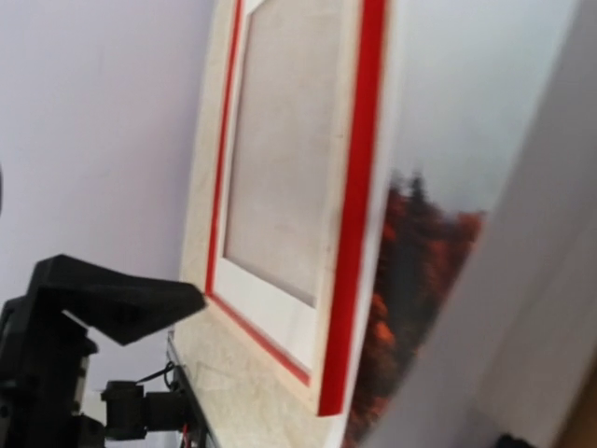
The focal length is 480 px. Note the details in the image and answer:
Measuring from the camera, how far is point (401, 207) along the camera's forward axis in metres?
0.28

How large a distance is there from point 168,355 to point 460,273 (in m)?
0.78

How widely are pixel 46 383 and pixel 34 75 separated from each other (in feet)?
2.29

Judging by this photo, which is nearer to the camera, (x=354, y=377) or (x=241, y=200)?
(x=354, y=377)

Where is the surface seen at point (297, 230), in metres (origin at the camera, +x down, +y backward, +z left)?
(0.005, -0.409, -0.003)

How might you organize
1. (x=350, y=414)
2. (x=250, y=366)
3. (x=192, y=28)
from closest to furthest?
(x=350, y=414) < (x=250, y=366) < (x=192, y=28)

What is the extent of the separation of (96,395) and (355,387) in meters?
0.48

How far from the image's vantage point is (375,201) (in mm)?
305

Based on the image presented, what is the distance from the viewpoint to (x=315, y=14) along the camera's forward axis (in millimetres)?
405

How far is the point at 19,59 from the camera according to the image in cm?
71.4

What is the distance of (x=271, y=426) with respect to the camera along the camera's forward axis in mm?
427

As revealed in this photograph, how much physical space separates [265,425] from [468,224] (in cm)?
31.0

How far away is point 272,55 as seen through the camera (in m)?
0.50

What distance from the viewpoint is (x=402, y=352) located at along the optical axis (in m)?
0.26

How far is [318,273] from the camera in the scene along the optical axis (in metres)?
0.37

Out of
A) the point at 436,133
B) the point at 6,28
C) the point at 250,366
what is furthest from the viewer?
the point at 6,28

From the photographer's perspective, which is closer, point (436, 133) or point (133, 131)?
point (436, 133)

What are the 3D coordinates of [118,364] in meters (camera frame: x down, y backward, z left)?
(0.272, -0.872, 0.341)

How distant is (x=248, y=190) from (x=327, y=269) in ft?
0.78

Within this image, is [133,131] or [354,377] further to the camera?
[133,131]

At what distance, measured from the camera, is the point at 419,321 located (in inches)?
9.98

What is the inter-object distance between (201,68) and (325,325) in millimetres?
661

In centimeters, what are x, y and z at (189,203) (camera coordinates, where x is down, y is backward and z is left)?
(-3.5, -80.9, 17.9)
